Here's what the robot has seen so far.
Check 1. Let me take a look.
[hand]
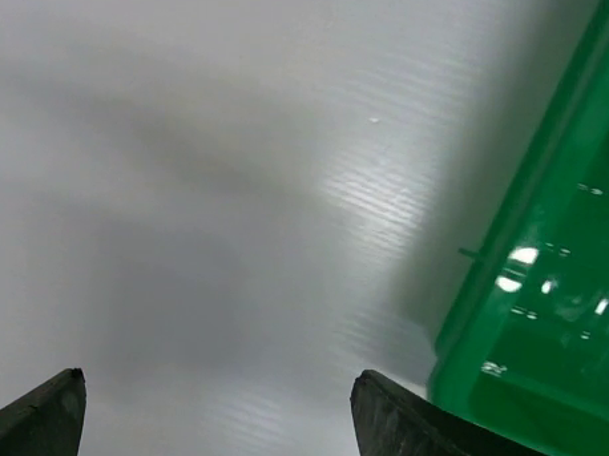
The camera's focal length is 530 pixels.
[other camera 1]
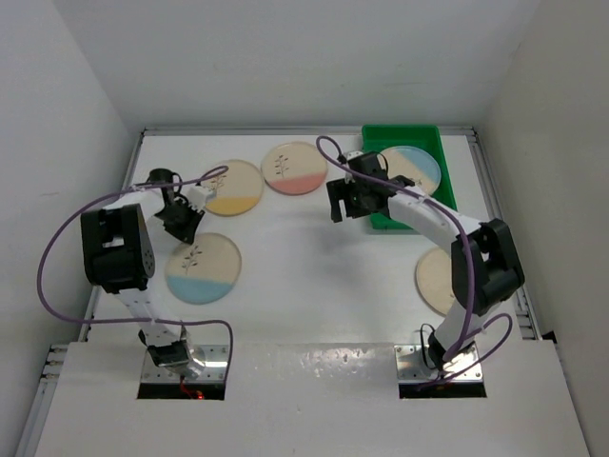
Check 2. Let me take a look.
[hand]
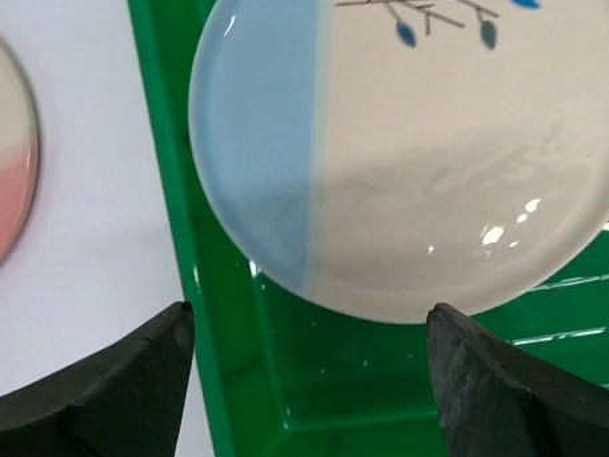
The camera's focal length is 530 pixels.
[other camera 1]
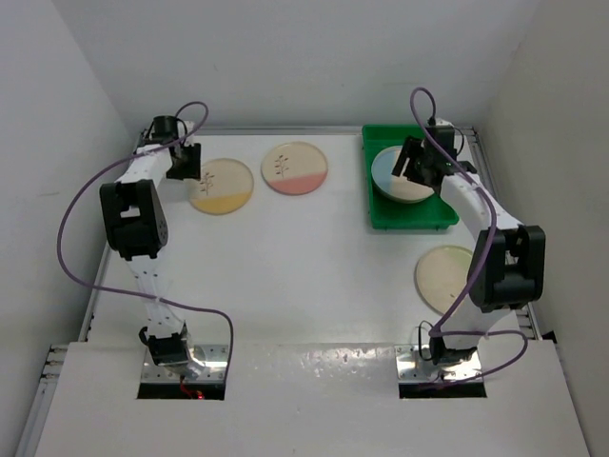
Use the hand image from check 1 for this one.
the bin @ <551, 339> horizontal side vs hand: Right.
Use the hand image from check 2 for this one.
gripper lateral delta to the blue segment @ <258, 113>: 2.5 cm to the left.
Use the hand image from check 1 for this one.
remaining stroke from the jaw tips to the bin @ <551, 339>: 5.6 cm.
